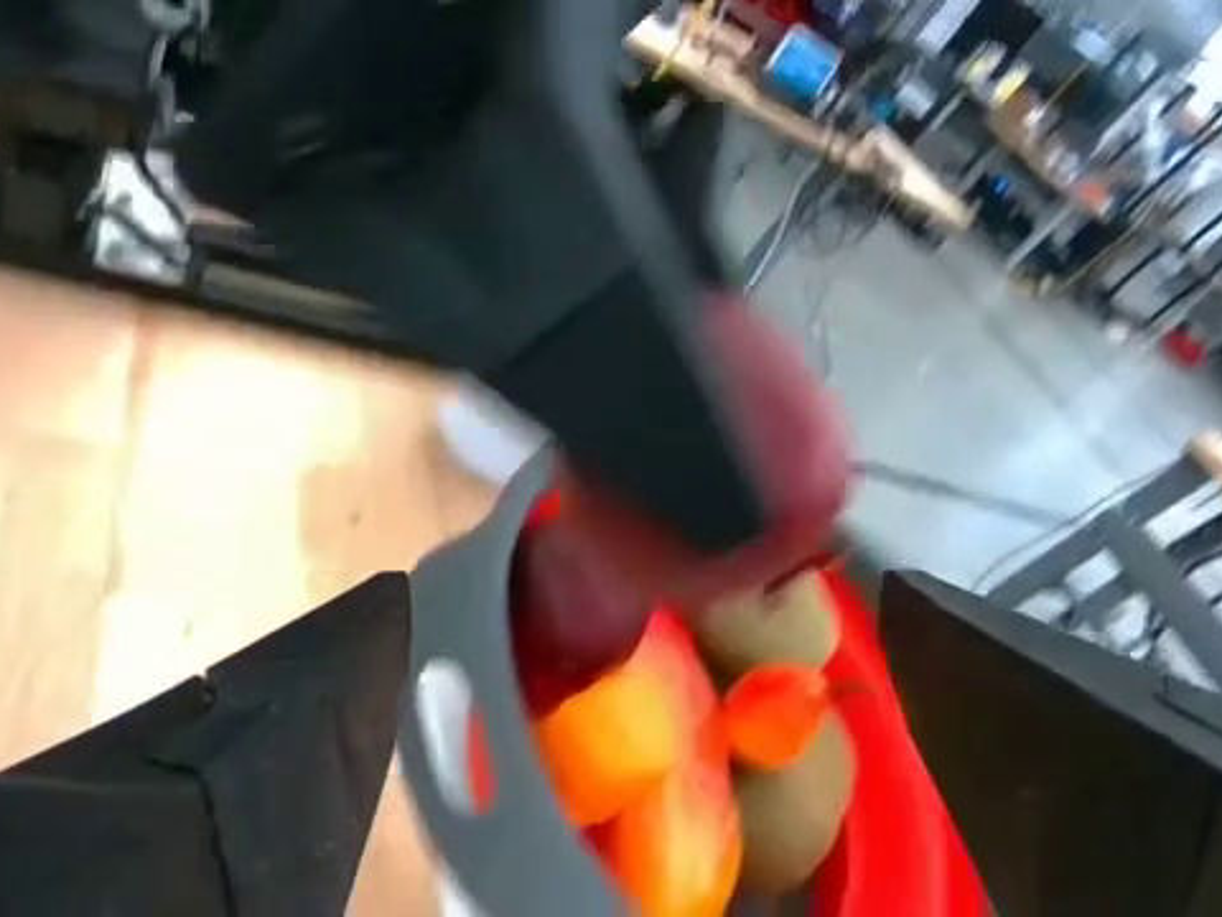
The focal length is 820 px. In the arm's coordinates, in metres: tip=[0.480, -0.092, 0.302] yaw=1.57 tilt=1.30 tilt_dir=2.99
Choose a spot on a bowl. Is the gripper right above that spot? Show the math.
Bowl: at (444, 635)
Spot straight below the gripper: (642, 604)
Error right in the image ≈ -0.002 m
Error up in the image ≈ 0.050 m, ignoring height (the point only appears below the landing spot because of the viewpoint)
Image right, in the arm's axes = (cos(yaw), sin(yaw)) = (cos(1.57), sin(1.57)) = (0.001, 1.000)
Image up, in the arm's axes = (-sin(yaw), cos(yaw)) = (-1.000, 0.001)
Move = error right × image right + error up × image up = -0.002 × (0.001, 1.000) + 0.050 × (-1.000, 0.001) = (-0.050, -0.002) m
Goal = tip + move = (0.480, -0.092) + (-0.050, -0.002) = (0.430, -0.094) m
Length of the move = √((-0.050)² + (-0.002)²) = 0.050 m
Lined up (within 0.02 m)? 0.050 ≥ 0.02, so no
